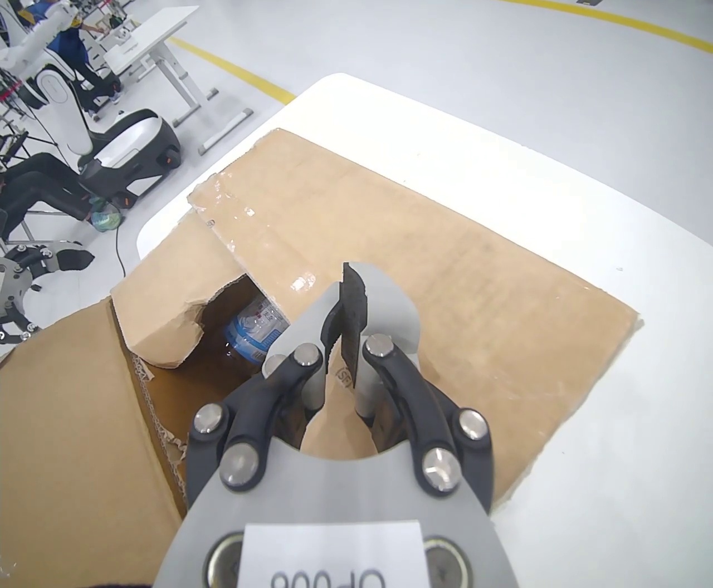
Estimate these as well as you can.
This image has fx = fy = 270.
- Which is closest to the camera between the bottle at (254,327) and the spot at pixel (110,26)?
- The bottle at (254,327).
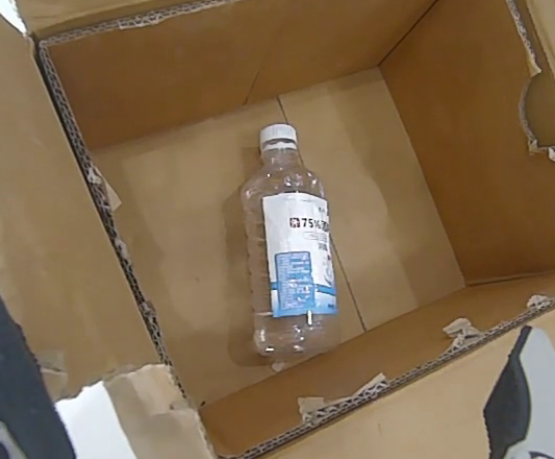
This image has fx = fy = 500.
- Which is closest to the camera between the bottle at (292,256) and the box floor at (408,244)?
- The bottle.
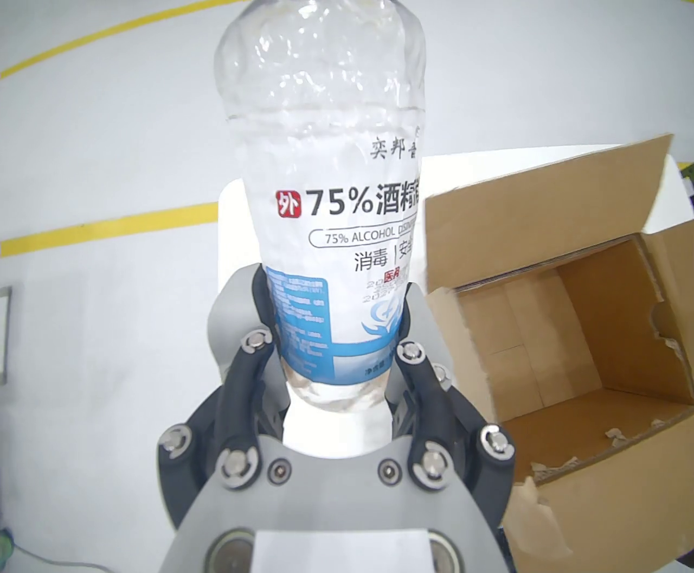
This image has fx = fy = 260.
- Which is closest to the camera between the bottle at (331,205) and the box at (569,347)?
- The bottle.
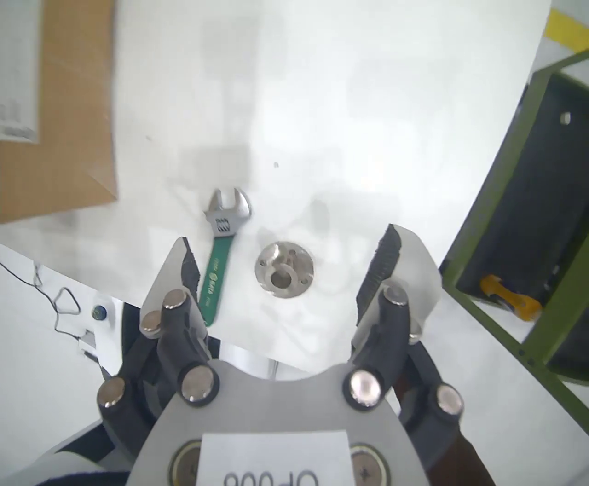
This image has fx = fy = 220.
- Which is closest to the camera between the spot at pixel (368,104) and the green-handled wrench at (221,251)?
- The spot at pixel (368,104).
